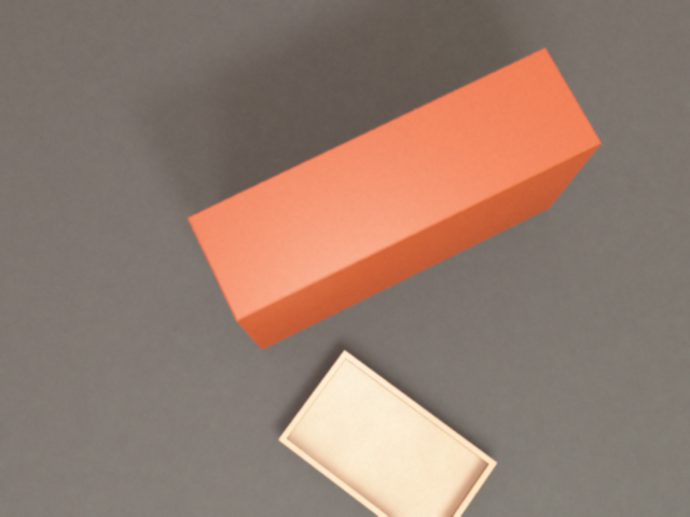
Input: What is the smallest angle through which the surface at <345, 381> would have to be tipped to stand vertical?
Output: 90°
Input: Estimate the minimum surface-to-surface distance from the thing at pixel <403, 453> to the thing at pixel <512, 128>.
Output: 2.5 cm
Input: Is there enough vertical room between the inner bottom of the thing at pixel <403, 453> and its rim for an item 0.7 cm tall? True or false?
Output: true
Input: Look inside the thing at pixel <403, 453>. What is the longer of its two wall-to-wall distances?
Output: 10.8 cm
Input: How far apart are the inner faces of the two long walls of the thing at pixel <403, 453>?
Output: 6.1 cm
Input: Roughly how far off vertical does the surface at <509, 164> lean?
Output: 90°
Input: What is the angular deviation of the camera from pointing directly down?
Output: 12°
